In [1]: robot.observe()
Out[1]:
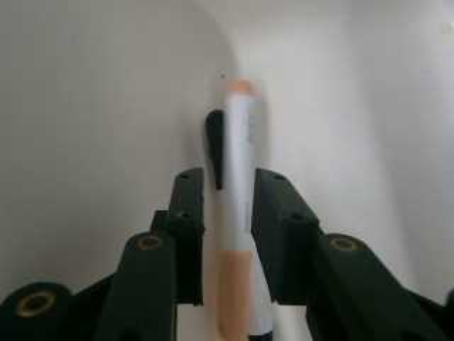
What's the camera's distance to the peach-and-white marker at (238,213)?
about 16.4 centimeters
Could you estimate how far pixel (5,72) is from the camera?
about 6.0 centimeters
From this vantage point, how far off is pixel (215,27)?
about 17.3 centimeters
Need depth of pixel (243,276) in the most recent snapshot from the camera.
about 16.0 centimeters
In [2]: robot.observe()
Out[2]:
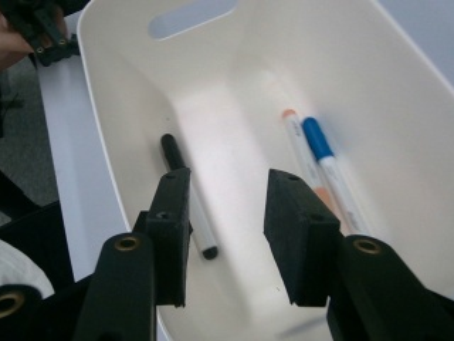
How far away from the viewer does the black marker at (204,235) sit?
about 27.5 centimeters
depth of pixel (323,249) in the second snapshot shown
about 7.4 centimeters
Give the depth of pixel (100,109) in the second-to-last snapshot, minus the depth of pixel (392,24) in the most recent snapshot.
-9.6 centimeters
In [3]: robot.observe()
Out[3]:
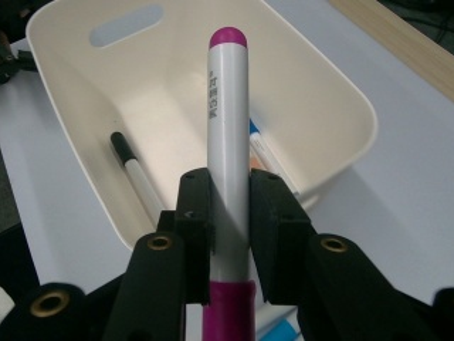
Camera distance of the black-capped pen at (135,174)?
about 31.7 centimeters
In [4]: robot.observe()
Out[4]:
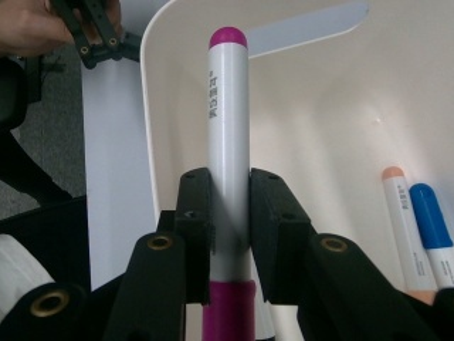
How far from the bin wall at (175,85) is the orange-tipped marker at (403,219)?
about 18.3 centimeters
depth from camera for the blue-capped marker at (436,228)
about 22.5 centimeters
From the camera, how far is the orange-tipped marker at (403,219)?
about 22.8 centimeters
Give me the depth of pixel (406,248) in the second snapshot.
about 25.4 centimeters
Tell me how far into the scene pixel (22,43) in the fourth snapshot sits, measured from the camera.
about 25.9 centimeters
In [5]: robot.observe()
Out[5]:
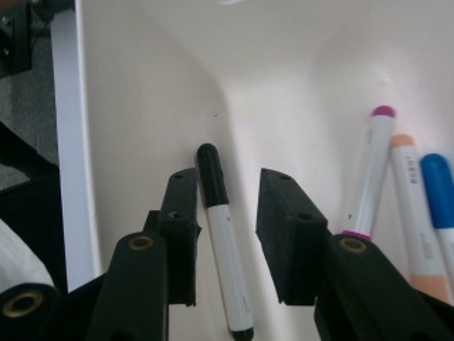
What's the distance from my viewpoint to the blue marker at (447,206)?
about 19.5 centimeters
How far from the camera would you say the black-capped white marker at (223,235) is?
about 20.3 centimeters
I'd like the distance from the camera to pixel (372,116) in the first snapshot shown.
about 17.7 centimeters
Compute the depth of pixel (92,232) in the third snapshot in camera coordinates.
about 31.3 centimeters
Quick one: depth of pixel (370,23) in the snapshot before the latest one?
about 20.0 centimeters
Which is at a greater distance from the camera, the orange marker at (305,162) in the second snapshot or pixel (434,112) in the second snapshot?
the orange marker at (305,162) in the second snapshot
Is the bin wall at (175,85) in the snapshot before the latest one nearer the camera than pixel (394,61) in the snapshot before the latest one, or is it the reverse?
the bin wall at (175,85) in the snapshot before the latest one
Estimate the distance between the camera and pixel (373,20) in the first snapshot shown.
about 17.8 centimeters
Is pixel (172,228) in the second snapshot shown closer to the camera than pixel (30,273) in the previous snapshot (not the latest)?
yes
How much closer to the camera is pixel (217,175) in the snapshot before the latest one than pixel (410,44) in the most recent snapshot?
10.8 centimeters
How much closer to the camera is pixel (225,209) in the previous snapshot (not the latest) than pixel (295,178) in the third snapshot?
23.4 centimeters
